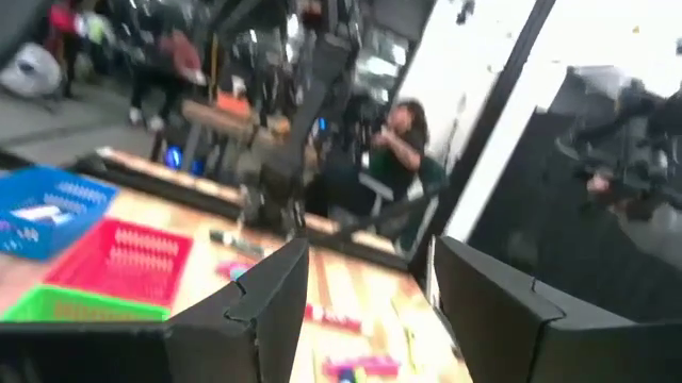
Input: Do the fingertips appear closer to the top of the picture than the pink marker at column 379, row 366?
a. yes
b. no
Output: a. yes
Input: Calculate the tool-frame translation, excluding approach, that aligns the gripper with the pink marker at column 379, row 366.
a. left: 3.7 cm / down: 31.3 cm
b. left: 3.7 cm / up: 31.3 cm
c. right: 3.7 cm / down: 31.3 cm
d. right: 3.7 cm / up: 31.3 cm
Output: c. right: 3.7 cm / down: 31.3 cm
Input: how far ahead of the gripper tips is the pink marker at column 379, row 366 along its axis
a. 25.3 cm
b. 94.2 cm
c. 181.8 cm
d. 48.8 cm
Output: a. 25.3 cm
